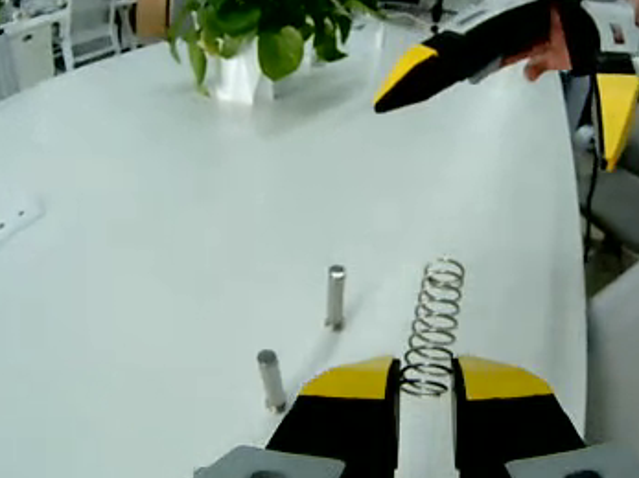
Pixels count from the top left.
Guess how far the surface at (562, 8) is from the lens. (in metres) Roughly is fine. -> ~0.18 metres
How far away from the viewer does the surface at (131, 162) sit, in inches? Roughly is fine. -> ~19 inches
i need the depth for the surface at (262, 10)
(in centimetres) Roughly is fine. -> ~50 centimetres
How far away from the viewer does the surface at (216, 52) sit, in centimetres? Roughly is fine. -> ~59 centimetres
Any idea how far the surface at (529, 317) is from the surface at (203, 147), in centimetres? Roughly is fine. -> ~45 centimetres
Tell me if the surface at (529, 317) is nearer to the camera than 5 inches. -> No
